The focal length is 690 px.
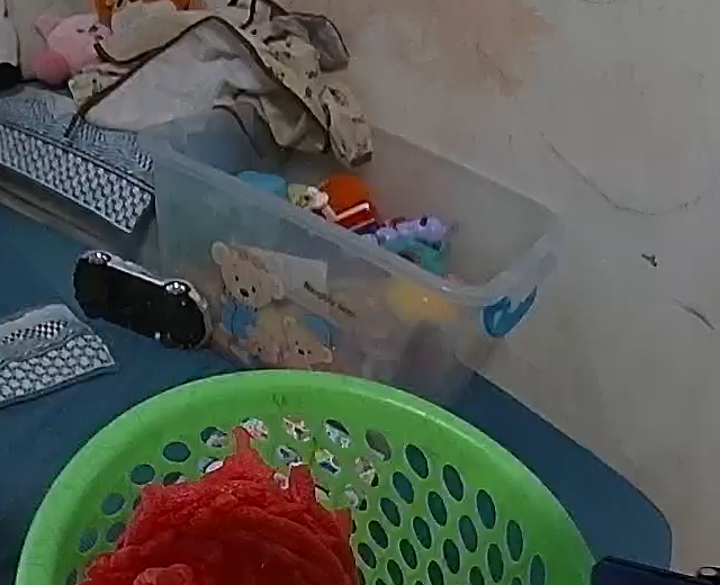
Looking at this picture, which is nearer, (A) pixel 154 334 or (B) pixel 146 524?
(B) pixel 146 524

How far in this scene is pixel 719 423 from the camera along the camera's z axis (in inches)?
31.54

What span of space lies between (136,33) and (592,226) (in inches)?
26.36

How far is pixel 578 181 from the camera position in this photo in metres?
0.824

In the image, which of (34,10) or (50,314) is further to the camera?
(34,10)

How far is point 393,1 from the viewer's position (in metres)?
0.863

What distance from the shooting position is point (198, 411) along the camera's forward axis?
12.76 inches

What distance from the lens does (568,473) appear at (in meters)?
0.838

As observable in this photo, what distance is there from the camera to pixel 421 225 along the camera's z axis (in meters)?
0.869

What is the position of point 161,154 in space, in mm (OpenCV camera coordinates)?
(-202, -154, 719)

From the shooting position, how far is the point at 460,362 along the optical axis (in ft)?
2.513

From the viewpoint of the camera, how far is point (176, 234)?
0.802 m

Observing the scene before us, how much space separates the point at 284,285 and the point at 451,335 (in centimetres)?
18.3

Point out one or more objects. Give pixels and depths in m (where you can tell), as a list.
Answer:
- clear toy bin (354, 282)
- green mesh basket (377, 395)
- black handheld console (141, 299): 0.807 m
- red foam net (242, 552)

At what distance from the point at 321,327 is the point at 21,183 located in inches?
23.30

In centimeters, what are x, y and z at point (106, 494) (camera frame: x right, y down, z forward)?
(-10.9, 8.7, 27.6)

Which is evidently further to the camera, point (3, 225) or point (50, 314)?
point (3, 225)

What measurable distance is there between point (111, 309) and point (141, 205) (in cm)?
14.8
